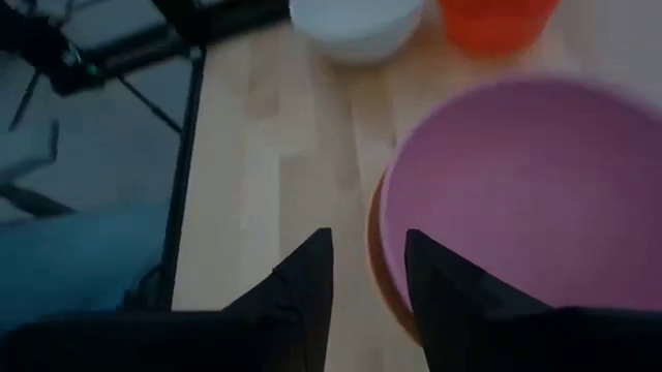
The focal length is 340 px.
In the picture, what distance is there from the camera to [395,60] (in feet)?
1.24

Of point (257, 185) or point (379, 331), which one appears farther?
point (257, 185)

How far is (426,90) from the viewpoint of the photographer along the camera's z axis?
34.8cm

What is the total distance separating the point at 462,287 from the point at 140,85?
616 mm

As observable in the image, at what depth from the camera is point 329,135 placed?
1.185 ft

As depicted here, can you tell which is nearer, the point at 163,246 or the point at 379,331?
the point at 379,331

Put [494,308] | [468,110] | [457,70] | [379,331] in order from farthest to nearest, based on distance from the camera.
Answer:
[457,70] > [379,331] > [468,110] > [494,308]

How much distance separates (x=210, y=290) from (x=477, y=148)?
0.27 meters

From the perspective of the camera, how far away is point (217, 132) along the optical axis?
0.41m

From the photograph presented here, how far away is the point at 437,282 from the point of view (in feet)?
0.25

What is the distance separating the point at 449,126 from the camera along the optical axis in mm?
201

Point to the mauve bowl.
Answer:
(528, 196)

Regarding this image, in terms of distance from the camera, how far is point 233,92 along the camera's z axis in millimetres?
439

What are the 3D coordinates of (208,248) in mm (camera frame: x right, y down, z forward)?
(-130, 63, 347)

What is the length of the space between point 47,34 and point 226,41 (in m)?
0.27

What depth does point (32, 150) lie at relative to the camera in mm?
544

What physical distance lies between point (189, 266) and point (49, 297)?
32.4 centimetres

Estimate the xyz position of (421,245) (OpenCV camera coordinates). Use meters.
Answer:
(0.023, 0.016, 0.091)
